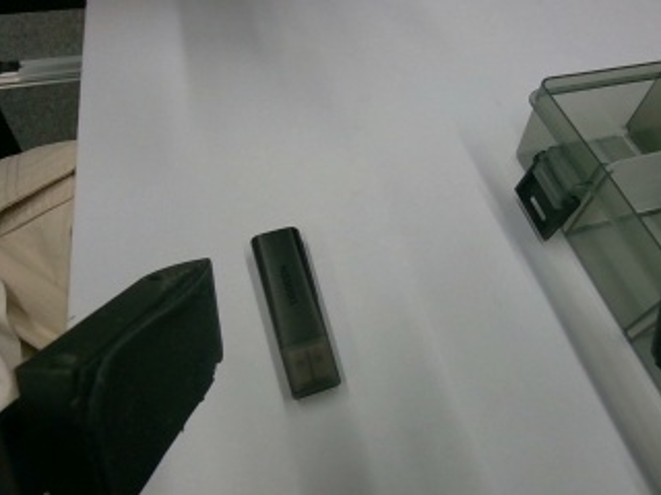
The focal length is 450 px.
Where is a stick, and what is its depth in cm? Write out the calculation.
Pixel: (294, 310)
Edge pixels: (271, 318), (319, 305)
Size in pixels = sqrt((319 - 271)**2 + (318 - 305)**2) = 50 px
True size ~ 1.7 cm
Depth = focal length * true size / size in pixels = 450 * 1.7 / 50 = 15.3 cm
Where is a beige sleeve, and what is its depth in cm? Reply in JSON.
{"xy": [3, 227], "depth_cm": 25.0}
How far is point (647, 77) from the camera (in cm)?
19.4
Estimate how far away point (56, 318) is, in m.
0.237
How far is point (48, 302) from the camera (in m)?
0.237
